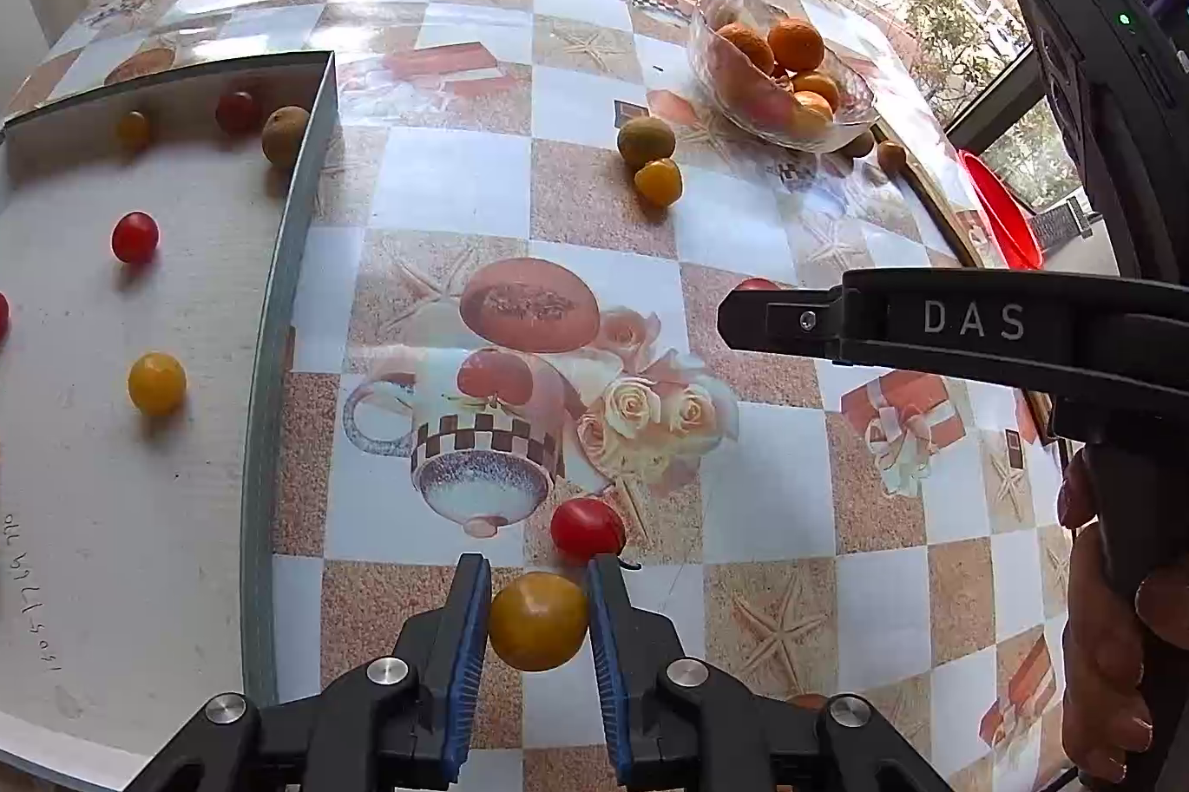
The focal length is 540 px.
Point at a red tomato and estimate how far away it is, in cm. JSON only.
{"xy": [587, 527], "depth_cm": 16.5}
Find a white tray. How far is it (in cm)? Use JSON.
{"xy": [100, 533], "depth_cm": 14.0}
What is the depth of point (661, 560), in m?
0.182
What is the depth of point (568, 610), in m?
0.113
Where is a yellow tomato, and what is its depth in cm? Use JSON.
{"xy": [538, 621], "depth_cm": 11.0}
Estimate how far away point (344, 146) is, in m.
0.207
